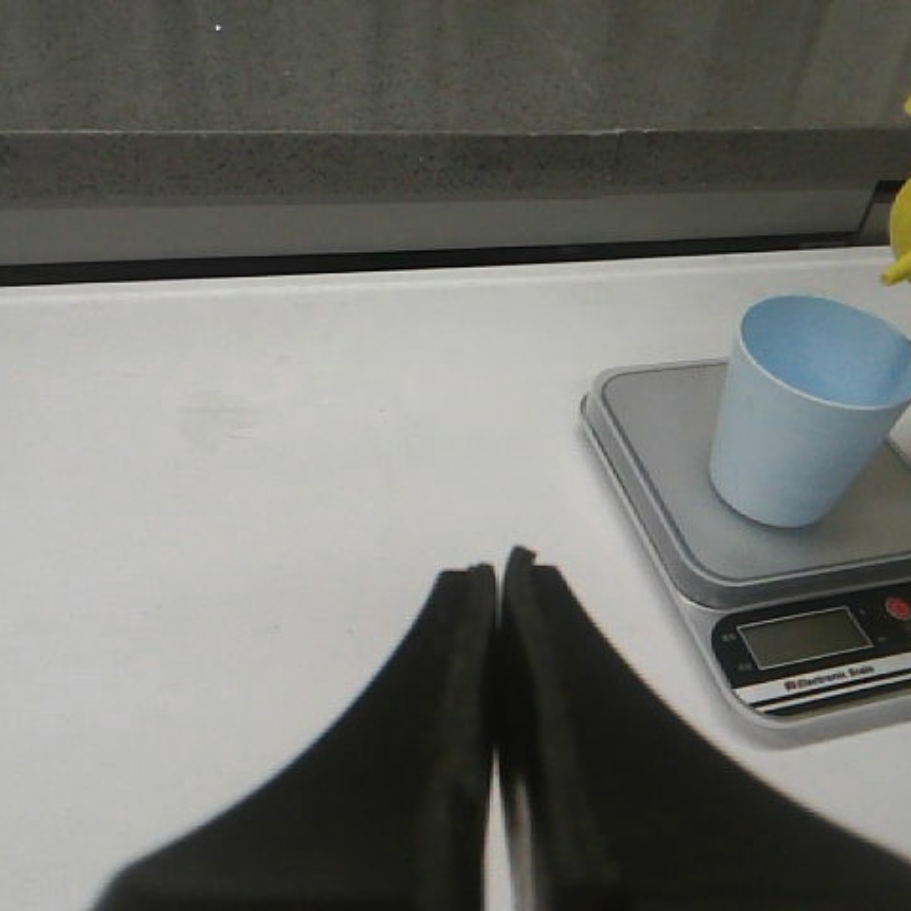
Prompt: how far away is the cup at (822, 374) from the camera in this shot
Response: About 42.0 centimetres.

Prompt: Work out how long the cup at (822, 374) is.
Response: I'd say 10.0 centimetres.

Prompt: What is the depth value of the scale at (839, 625)?
Response: About 39.8 centimetres.

